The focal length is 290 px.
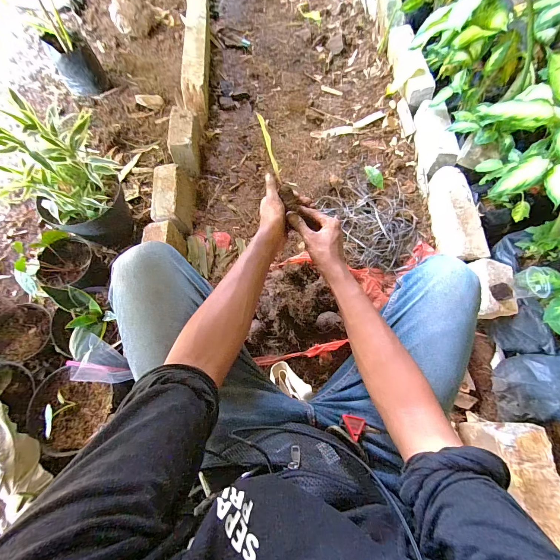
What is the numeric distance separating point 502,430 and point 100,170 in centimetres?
119.1

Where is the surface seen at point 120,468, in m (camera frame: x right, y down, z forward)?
(-0.122, 0.145, 0.224)

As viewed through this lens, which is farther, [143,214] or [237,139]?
[237,139]

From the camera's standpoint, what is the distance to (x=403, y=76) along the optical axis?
3.690ft

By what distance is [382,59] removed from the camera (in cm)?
124.2

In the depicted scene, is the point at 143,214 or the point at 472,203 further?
the point at 143,214

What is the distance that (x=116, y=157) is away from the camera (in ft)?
3.443

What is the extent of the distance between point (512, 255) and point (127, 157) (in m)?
1.271

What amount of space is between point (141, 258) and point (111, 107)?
1.058 metres

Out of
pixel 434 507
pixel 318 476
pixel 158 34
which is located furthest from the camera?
pixel 158 34

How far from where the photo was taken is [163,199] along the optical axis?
33.22 inches

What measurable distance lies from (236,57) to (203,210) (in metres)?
0.797

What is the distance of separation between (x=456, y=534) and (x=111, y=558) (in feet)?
0.877

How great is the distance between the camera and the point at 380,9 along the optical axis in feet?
4.195

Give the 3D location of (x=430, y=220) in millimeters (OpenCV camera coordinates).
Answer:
(492, -193, 956)

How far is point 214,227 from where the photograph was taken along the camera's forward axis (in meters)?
0.942

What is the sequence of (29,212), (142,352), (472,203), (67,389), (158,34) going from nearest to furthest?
(142,352)
(67,389)
(472,203)
(29,212)
(158,34)

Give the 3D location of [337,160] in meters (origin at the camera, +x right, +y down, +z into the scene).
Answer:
(0.214, -0.442, 1.094)

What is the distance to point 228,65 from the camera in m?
1.266

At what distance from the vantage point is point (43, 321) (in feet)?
2.543

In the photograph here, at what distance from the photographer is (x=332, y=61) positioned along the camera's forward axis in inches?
51.01

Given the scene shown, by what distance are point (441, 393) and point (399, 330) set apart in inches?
4.27

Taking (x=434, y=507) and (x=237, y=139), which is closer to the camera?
(x=434, y=507)
